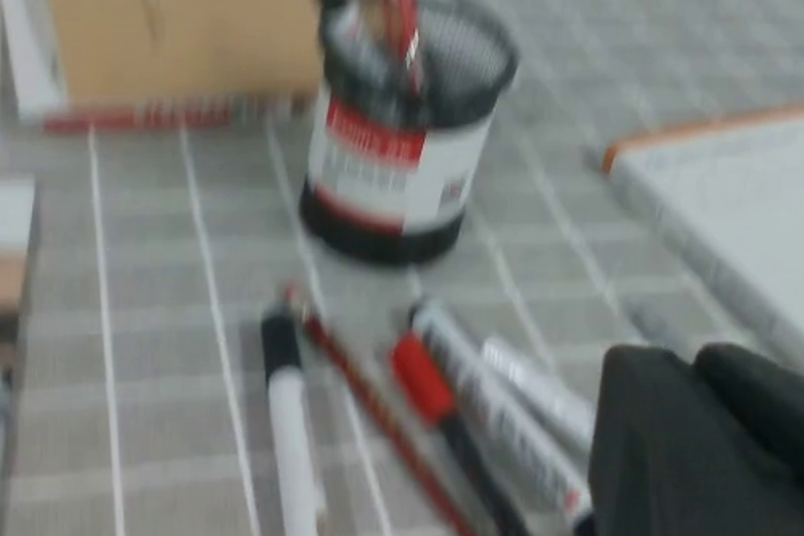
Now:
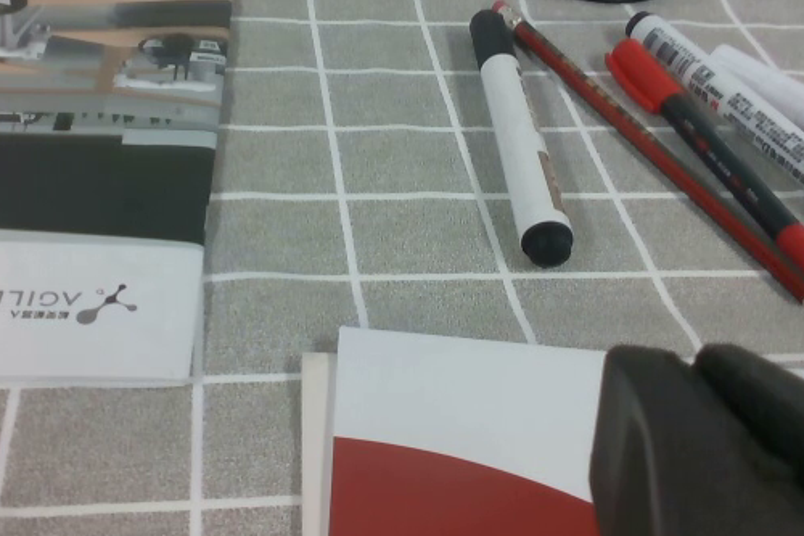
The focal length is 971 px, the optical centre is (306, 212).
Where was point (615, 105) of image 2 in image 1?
[394, 419]
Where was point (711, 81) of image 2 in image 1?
[479, 392]
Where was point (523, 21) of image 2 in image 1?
[313, 308]
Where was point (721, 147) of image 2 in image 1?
[487, 477]
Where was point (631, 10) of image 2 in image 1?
[415, 280]
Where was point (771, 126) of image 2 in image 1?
[531, 449]
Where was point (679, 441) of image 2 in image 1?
on the gripper
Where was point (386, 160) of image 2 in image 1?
[171, 516]
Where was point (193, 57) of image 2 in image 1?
out of view
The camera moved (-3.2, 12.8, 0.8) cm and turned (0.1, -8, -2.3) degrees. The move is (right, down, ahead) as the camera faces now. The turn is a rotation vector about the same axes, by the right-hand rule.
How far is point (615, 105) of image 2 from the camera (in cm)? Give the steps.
Same point in image 1: (394, 419)
Lens distortion: small
With the camera's turn undone = (394, 419) rotated by (-0.1, 8, 2.3) degrees = (525, 432)
Shift in y = 432 - 105 = 327 px
Pixels from centre = 432 - 212 = 220 px
Depth = (focal length × move down - pixels from centre × move ahead) / shift = (971 × 12.8 - 220 × 0.8) / 327 = (12428.8 - 176) / 327 = 12252.8 / 327 = 37.5 cm
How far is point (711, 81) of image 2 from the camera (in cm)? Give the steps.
Same point in image 1: (479, 392)
Lens distortion: small
With the camera's turn undone = (479, 392) rotated by (-0.1, 8, 2.3) degrees = (616, 410)
Shift in y = 410 - 81 = 329 px
Pixels from centre = 410 - 212 = 198 px
Depth = (focal length × move down - pixels from centre × move ahead) / shift = (971 × 12.8 - 198 × 0.8) / 329 = (12428.8 - 158.4) / 329 = 12270.4 / 329 = 37.3 cm
